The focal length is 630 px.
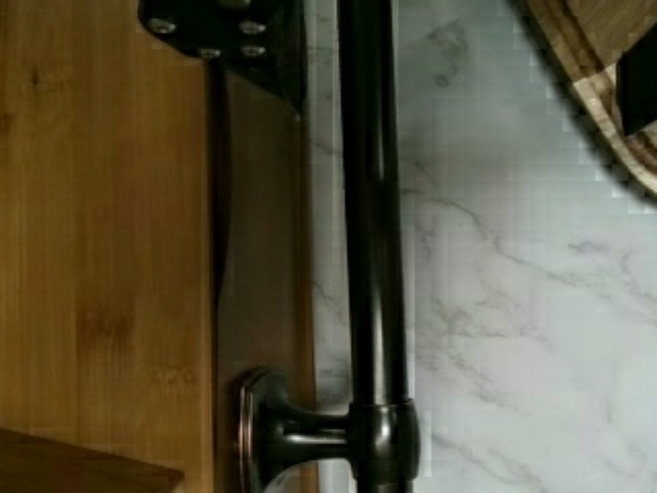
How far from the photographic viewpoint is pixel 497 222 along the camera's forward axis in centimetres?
30.7

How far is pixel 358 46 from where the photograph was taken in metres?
0.24

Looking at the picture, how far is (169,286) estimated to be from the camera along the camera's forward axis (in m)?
0.21

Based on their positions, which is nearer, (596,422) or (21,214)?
(21,214)

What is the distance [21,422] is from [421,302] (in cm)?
18.2

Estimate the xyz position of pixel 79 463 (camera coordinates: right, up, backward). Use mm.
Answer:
(-79, -68, -202)

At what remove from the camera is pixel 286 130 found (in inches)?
11.80

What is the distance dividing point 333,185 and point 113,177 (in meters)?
0.14

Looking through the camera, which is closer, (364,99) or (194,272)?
(194,272)

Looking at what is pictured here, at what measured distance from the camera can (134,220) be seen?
0.21 meters

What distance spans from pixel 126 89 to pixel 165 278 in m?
0.07

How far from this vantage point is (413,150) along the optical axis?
319 millimetres

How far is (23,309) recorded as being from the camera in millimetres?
224

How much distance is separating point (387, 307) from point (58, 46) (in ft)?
0.49

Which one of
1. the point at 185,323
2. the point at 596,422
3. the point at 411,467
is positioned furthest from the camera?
the point at 596,422

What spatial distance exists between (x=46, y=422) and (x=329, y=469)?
0.15m

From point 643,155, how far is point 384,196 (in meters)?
0.13

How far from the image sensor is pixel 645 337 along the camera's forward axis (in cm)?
28.9

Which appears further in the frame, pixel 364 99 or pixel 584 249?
pixel 584 249

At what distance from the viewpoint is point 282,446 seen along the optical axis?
238mm

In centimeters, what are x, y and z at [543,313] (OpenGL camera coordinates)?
(10.2, -3.2, -30.0)

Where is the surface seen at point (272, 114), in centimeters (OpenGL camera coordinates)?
(-2.5, 5.8, -27.6)

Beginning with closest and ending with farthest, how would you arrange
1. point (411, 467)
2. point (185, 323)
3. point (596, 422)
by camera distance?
point (185, 323) < point (411, 467) < point (596, 422)
